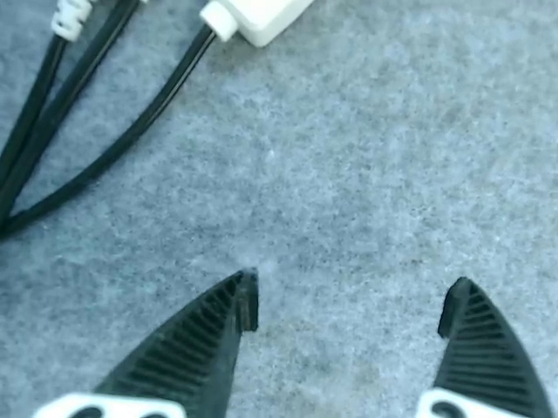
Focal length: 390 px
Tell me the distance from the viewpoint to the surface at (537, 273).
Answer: around 14.4 centimeters
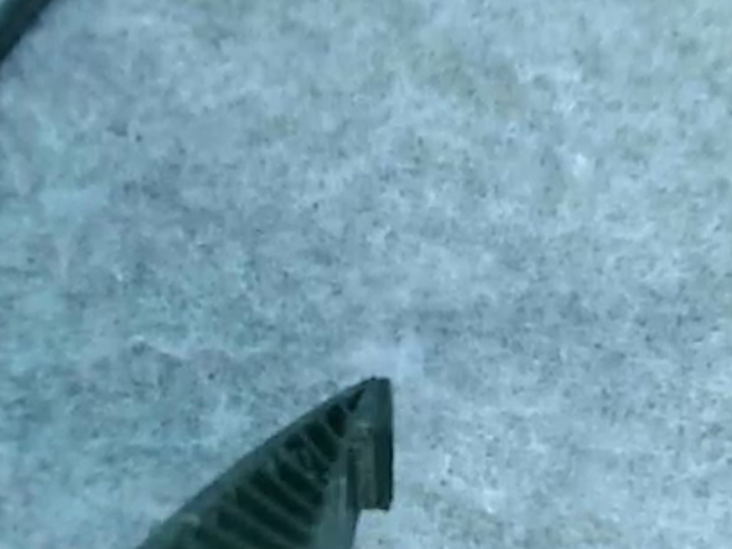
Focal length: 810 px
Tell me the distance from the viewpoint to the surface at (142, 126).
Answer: around 14.2 centimeters
